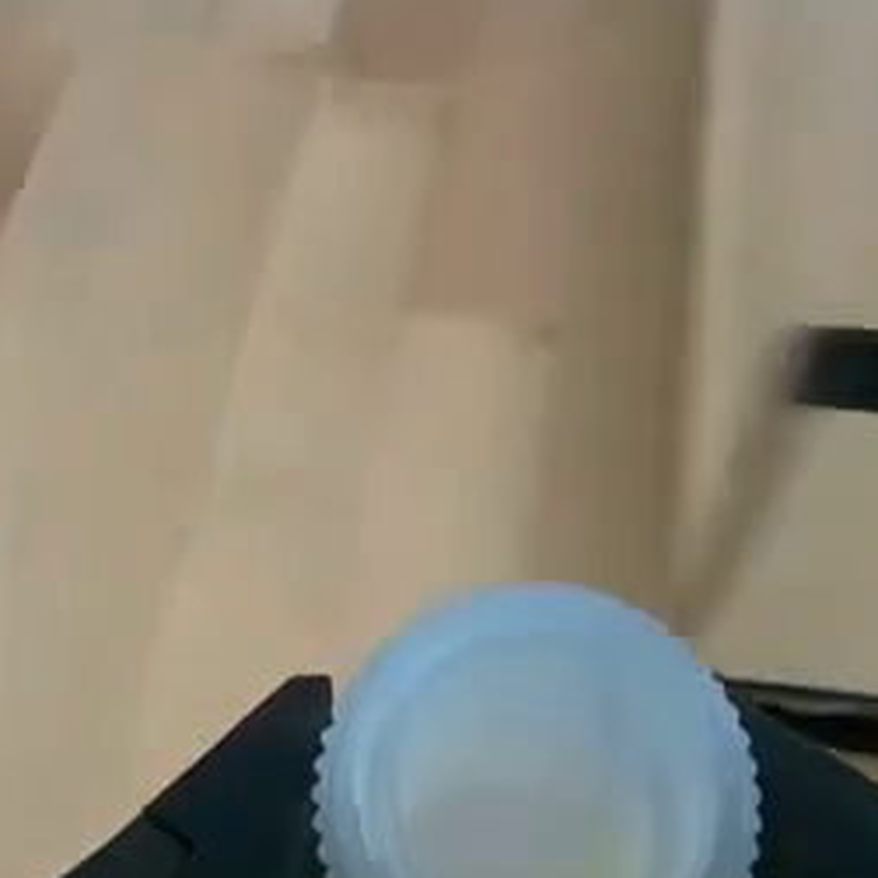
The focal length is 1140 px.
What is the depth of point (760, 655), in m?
0.260
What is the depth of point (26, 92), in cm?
41.8
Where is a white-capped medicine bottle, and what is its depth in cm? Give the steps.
Position in the image: (543, 809)
Edge pixels: (316, 830), (758, 790)
Apparent size = sqrt((758 - 316)^2 + (830 - 790)^2) = 444 px
True size: about 3.2 cm
Distance = focal length * true size / apparent size = 1140 * 3.2 / 444 = 8.2 cm
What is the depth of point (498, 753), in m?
0.081
